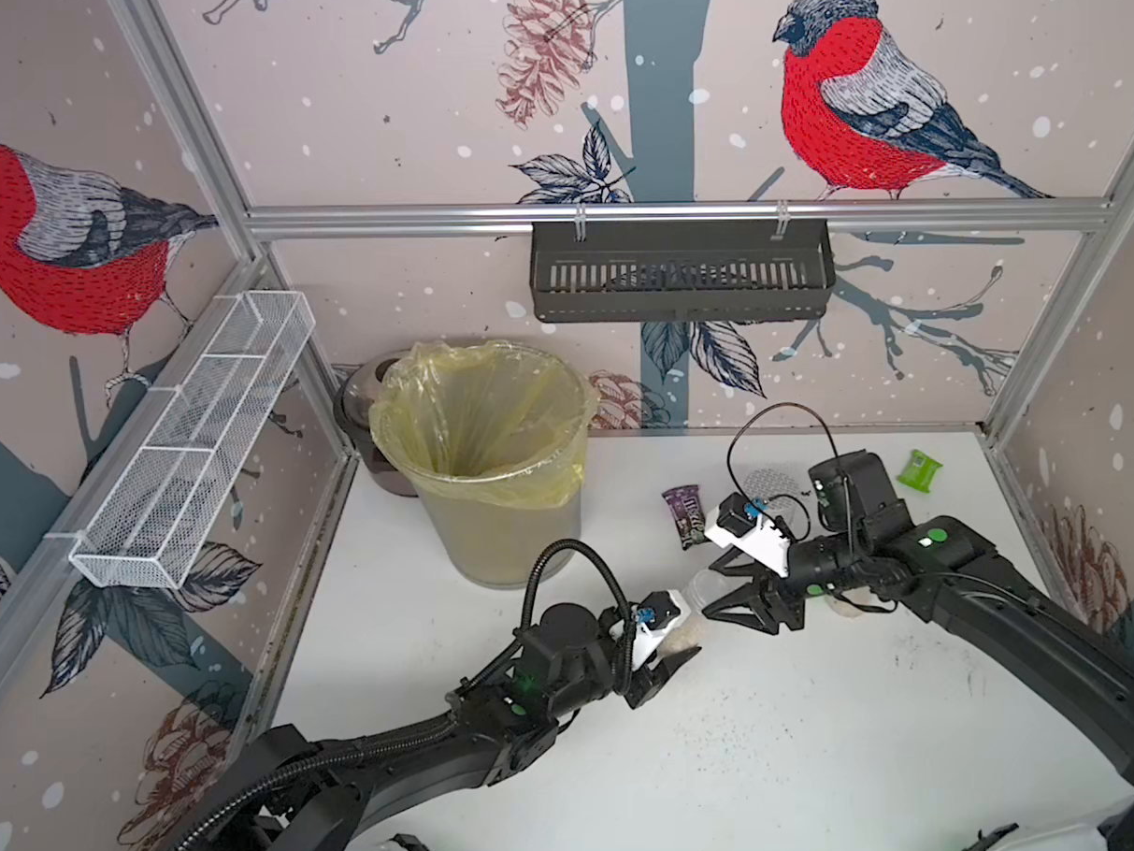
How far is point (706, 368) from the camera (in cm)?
119.6
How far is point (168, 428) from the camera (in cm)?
76.9
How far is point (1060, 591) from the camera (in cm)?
108.1
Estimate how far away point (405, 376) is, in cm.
91.7
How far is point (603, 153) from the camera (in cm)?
91.9
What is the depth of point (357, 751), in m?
0.48
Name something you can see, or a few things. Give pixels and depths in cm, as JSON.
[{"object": "white wire shelf", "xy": [142, 534], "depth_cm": 71.0}, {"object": "bin with yellow bag", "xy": [490, 440], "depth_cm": 105.1}, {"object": "black hanging basket", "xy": [594, 272], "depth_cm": 108.7}, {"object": "grey metal bowl", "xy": [357, 383], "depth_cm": 109.7}]
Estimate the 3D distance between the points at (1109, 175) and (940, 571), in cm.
73.0
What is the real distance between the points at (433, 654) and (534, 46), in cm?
80.5
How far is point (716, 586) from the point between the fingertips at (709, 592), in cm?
2.5
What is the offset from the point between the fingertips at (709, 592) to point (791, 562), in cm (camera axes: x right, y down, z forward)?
7.4, -4.1, -7.5
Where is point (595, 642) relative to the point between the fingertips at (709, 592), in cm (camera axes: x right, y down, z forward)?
-12.0, 3.3, -10.2
